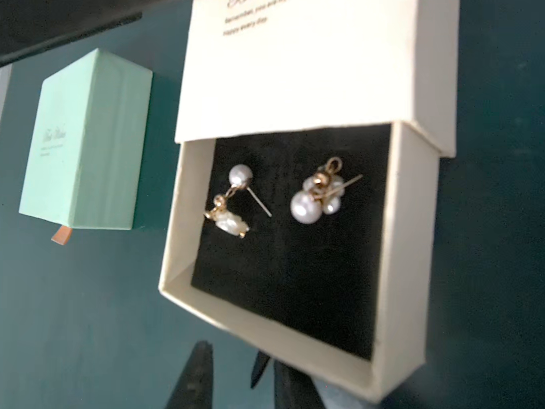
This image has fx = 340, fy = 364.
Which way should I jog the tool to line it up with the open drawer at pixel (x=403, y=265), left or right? Right.
